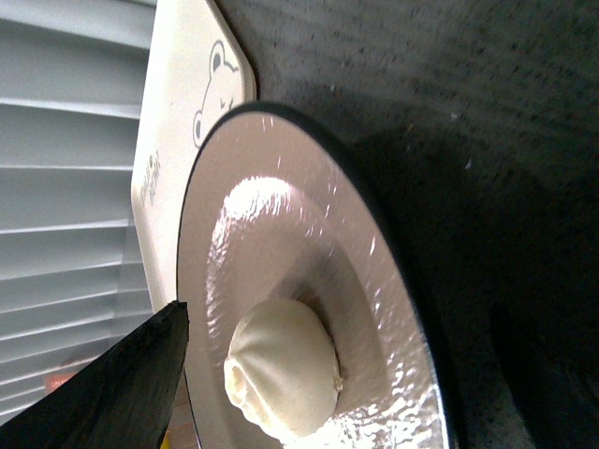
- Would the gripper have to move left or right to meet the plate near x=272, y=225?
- Left
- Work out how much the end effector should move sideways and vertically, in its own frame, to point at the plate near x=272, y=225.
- Left: 2.2 cm, down: 2.3 cm
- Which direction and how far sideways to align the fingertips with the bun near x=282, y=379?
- Left: 1.5 cm
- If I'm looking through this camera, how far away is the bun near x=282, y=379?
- 14.1 cm
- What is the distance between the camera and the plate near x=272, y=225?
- 18.8 cm
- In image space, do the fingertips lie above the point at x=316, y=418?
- Yes
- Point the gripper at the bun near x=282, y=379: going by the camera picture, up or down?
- Down
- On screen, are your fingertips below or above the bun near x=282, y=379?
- Above
